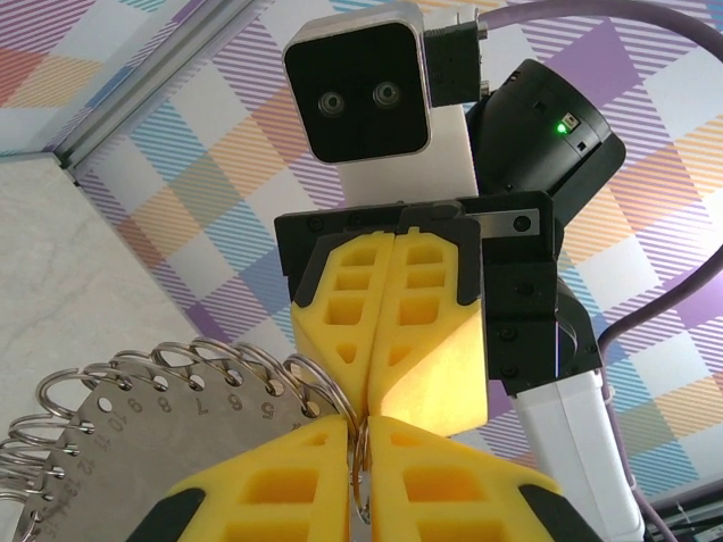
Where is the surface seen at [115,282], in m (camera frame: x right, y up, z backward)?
(-0.332, -0.015, -0.594)

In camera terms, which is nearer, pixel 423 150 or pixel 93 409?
pixel 93 409

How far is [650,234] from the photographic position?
2.010 feet

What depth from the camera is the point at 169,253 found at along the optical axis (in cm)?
72.1

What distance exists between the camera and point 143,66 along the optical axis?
1.953 feet

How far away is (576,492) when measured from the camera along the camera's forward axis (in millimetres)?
308

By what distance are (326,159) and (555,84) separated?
4.68 inches

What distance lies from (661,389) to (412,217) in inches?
28.79

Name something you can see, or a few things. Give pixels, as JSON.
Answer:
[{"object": "keyring", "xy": [330, 388]}]

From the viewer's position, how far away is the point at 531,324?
16.0 centimetres

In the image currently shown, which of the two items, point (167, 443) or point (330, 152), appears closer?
point (167, 443)

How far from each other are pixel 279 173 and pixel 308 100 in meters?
0.53

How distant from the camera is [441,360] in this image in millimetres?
99

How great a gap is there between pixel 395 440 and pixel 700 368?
0.78 m

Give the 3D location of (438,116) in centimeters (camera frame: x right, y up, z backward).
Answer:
(2.5, 5.1, -14.9)

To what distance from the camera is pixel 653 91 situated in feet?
1.82

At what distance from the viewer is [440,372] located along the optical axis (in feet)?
0.33

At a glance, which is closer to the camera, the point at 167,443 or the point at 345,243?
the point at 167,443
